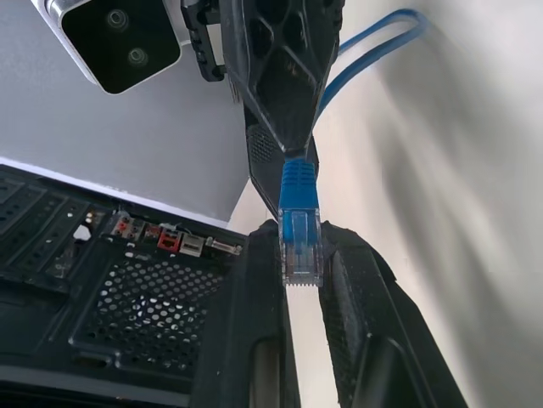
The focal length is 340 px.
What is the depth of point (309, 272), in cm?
8.0
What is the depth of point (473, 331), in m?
0.123
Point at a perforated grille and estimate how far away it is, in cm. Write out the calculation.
Location: (148, 316)
Endpoints: (130, 368), (163, 261)
Size in the image = sqrt((163 - 130)**2 + (368 - 261)**2) = 112 px
Actual size ~ 9.6 cm
Depth = focal length * actual size / size in the image = 340 * 9.6 / 112 = 29.1 cm
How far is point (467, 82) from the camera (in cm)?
16.3
